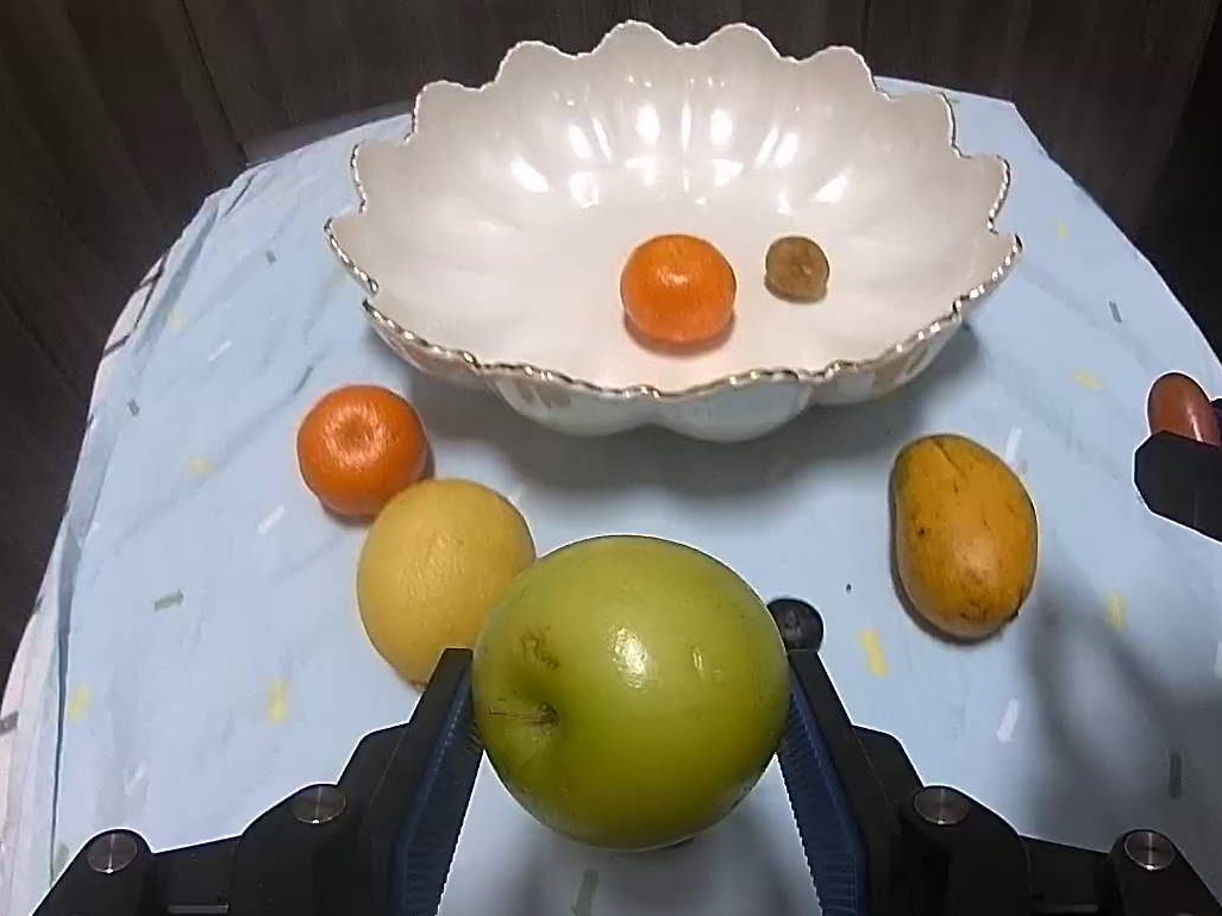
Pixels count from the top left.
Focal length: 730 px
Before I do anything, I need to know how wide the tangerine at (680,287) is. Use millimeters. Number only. 45
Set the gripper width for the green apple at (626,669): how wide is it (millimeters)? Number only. 44
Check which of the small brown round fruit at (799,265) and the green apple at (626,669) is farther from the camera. small brown round fruit
